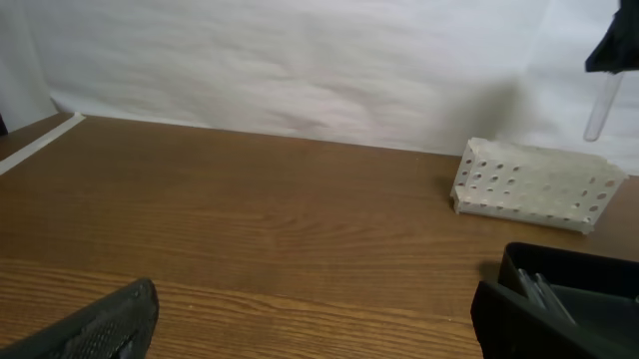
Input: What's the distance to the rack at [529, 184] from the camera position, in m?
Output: 0.437 meters
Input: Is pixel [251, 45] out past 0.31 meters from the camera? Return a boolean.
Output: true
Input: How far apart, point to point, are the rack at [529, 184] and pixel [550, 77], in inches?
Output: 9.3 inches
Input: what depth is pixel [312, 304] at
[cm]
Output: 30.5 centimeters
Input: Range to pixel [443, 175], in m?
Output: 0.555 meters
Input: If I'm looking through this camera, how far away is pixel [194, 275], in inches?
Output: 12.8 inches
